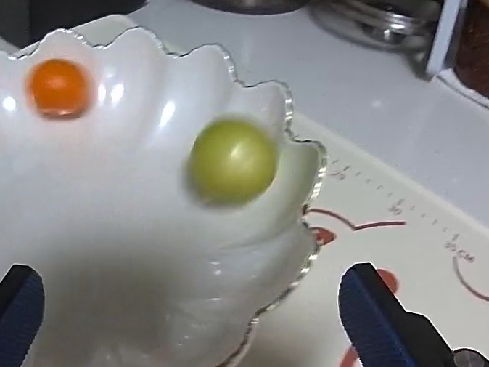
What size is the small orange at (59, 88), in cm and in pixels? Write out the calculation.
True span ~ 4.4 cm
Opposite edges: (59, 59), (59, 118)
Span in pixels = 118 - 59 = 59 px
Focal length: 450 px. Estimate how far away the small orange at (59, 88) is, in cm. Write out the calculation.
Depth = focal length * true span / span in pixels = 450 * 4.4 / 59 = 33.6 cm
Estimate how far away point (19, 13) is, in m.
0.430
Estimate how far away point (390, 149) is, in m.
0.342
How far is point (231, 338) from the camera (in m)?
0.170
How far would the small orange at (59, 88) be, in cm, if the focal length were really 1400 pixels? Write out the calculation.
Depth = focal length * true span / span in pixels = 1400 * 4.4 / 59 = 104.4 cm
